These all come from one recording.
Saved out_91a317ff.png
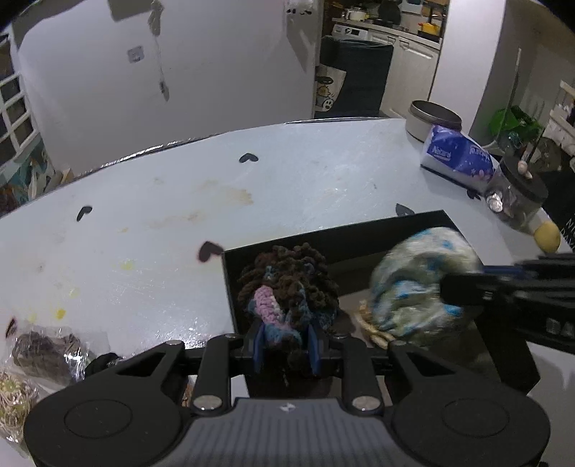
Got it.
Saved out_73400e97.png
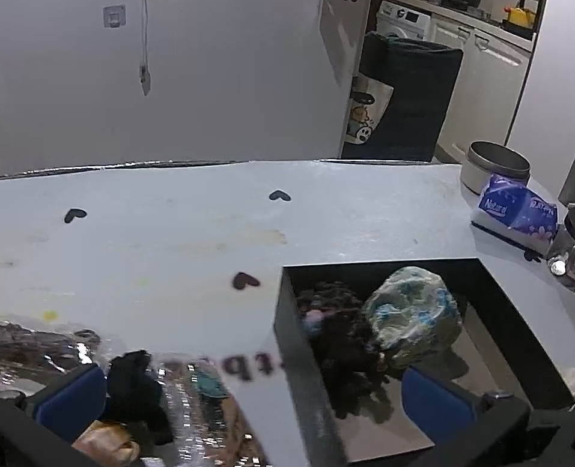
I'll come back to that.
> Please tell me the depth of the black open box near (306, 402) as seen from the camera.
29.4 centimeters.
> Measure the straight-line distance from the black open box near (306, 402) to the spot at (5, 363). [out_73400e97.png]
24.4 centimeters.
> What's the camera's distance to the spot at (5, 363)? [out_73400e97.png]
30.2 centimeters.
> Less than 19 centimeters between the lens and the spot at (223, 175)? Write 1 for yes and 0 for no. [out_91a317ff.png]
0
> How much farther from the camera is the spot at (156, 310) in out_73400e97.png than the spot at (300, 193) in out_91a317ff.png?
6.8 centimeters.
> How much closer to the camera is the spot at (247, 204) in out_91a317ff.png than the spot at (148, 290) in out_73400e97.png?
10.3 centimeters.
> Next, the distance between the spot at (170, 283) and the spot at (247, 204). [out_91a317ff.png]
12.7 centimeters.
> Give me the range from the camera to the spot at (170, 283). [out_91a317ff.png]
24.3 centimeters.
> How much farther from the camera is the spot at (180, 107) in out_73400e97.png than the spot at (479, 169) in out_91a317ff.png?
84.6 centimeters.
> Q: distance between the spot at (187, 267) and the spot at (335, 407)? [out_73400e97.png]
20.7 centimeters.
